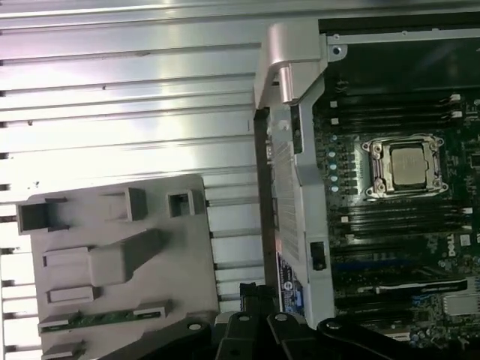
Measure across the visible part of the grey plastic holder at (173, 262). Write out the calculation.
Real span ≈ 21.8 cm
Edges: (34, 283), (212, 259)
Span in pixels = √((212 − 34)² + (283 − 259)²) = 180 px
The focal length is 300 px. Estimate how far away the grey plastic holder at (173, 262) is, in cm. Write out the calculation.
Depth = focal length × real span ÷ span in pixels = 300 × 21.8 ÷ 180 = 36.3 cm
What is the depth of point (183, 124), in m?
0.375
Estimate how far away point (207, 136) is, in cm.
37.5
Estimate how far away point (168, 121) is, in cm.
37.4
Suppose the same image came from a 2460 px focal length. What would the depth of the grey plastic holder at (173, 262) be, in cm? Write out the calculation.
Depth = focal length × real span ÷ span in pixels = 2460 × 21.8 ÷ 180 = 297.9 cm
